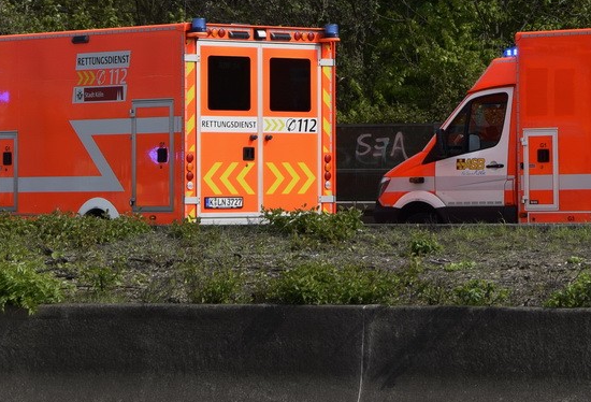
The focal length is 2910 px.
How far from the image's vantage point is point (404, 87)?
2419 inches

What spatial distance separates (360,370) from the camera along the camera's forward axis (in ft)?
55.2

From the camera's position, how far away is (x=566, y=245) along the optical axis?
22.8 metres

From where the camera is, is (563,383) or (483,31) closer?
(563,383)

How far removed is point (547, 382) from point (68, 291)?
3.97 m

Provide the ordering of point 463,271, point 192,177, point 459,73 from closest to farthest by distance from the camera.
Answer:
1. point 463,271
2. point 192,177
3. point 459,73

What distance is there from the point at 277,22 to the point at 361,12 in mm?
2315

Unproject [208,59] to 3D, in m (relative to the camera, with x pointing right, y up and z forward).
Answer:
(-1.03, 1.68, 34.56)

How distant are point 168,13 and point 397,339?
176 ft

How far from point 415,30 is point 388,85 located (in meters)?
1.30

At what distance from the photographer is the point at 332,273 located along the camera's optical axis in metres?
18.1

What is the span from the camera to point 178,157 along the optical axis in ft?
113

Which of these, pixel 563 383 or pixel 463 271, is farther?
pixel 463 271

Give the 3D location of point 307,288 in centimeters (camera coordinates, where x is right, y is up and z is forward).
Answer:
(7, -52, 1746)

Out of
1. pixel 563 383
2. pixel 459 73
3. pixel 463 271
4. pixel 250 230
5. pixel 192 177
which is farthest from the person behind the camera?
pixel 459 73

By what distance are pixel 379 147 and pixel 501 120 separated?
1366 centimetres

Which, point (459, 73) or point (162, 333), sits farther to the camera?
point (459, 73)

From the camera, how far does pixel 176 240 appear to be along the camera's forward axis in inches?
968

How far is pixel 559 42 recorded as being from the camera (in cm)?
3432

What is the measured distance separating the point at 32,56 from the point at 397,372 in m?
20.8

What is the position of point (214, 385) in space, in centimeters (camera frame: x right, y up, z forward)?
(-48, -108, 1715)

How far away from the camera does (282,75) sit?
116 feet

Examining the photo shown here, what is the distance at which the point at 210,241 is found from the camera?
24143 mm
